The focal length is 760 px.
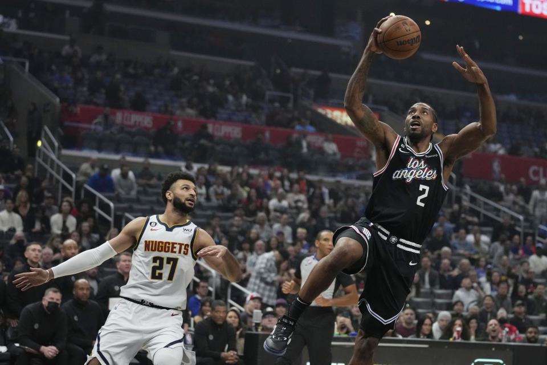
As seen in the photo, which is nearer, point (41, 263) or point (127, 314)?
point (127, 314)

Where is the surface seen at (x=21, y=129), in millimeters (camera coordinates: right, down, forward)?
(-6071, -1286, 18406)

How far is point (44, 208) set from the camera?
1365 centimetres

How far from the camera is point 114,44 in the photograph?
25.0 meters

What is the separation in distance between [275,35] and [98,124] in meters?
12.4

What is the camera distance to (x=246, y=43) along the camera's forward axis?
98.0 feet

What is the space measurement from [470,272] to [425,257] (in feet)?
3.03

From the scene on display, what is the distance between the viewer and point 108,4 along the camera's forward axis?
27.2m

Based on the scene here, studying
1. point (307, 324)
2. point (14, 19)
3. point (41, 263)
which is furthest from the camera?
point (14, 19)

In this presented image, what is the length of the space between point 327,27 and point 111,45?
1023cm

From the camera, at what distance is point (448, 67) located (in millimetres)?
32969

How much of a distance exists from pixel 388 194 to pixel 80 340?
4.83 meters

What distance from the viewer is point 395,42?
5832mm

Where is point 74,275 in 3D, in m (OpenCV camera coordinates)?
(-2.69, 1.26, 10.29)

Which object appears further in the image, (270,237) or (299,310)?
(270,237)

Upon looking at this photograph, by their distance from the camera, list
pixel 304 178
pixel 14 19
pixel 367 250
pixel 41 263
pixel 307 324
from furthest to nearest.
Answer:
pixel 14 19, pixel 304 178, pixel 41 263, pixel 307 324, pixel 367 250

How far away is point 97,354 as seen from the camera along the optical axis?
19.1 feet

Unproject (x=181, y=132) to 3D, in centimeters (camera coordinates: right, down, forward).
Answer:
(-249, -136, 2062)

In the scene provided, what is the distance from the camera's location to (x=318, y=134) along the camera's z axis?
2231 cm

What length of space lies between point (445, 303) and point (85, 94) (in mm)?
11436

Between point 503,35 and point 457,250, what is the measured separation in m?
19.4

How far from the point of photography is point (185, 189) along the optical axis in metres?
6.31

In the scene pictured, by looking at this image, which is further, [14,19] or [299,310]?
[14,19]
